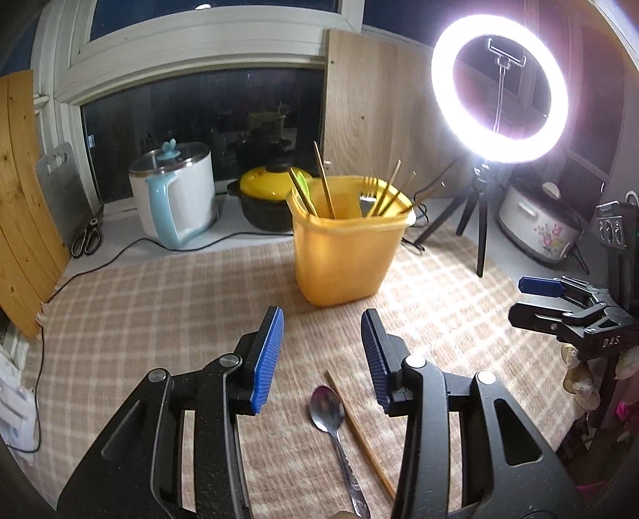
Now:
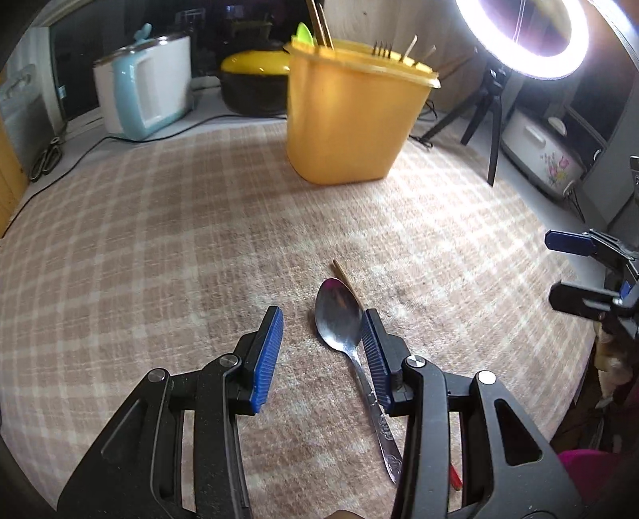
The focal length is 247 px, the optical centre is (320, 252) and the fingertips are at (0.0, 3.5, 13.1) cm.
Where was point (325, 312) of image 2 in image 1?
[317, 406]
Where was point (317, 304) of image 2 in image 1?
[312, 400]
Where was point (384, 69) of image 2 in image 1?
[361, 227]
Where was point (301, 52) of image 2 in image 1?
[298, 214]
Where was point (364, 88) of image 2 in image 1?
[348, 242]
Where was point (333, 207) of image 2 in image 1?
[330, 326]
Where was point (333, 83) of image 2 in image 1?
[323, 243]
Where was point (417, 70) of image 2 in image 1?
[390, 218]
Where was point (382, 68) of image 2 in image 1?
[359, 226]
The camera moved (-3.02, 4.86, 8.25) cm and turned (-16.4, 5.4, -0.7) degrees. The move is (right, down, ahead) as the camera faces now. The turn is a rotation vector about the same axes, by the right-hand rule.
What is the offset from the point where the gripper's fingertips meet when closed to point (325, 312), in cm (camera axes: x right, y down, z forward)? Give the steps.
In image 1: (317, 406)
Lens distortion: significant, but it mostly cancels in the depth
Without the rotation = (317, 406) rotated by (16.4, -5.4, 0.7) degrees = (294, 321)
Disparity in x = 294 − 325 = -31 px
Pixels from centre = 294 − 320 = -26 px
Depth = (focal length × move right − pixels from centre × move ahead) ÷ disparity = (247 × (-3.02) − (-26) × 8.25) ÷ (-31) = (-745.94 − (-214.5)) ÷ (-31) = -531.44 ÷ (-31) = 17.1 cm
Right of the camera = (x − centre x) × depth ÷ focal length = (325 − 320) × 17.1 ÷ 247 = 0.3 cm
Down from the camera = (y − centre y) × depth ÷ focal length = (312 − 252) × 17.1 ÷ 247 = 4.2 cm
Offset = (right, down, depth) − fingertips = (0.3, 4.2, 17.1) − (0.0, 3.5, 13.1) = (0.3, 0.7, 4.0) cm
Is that point where the fingertips would close? no
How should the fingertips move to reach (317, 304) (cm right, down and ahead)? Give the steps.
In image 1: (312, 400)
Lens distortion: significant, but it mostly cancels in the depth
Without the rotation = (312, 400) rotated by (16.4, -5.4, 0.7) degrees = (289, 316)
Disparity in x = 289 − 317 = -28 px
Pixels from centre = 289 − 320 = -31 px
Depth = (focal length × move right − pixels from centre × move ahead) ÷ disparity = (247 × (-3.02) − (-31) × 8.25) ÷ (-28) = (-745.94 − (-255.75)) ÷ (-28) = -490.19 ÷ (-28) = 17.5 cm
Right of the camera = (x − centre x) × depth ÷ focal length = (317 − 320) × 17.5 ÷ 247 = -0.2 cm
Down from the camera = (y − centre y) × depth ÷ focal length = (304 − 252) × 17.5 ÷ 247 = 3.7 cm
Offset = (right, down, depth) − fingertips = (-0.2, 3.7, 17.5) − (0.0, 3.5, 13.1) = (-0.2, 0.2, 4.4) cm
Is that point where the fingertips would close? no
